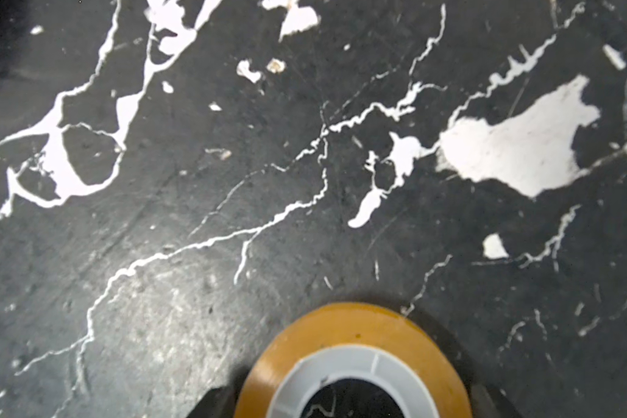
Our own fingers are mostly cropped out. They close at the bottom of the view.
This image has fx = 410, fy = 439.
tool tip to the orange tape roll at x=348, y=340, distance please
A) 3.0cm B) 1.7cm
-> B) 1.7cm
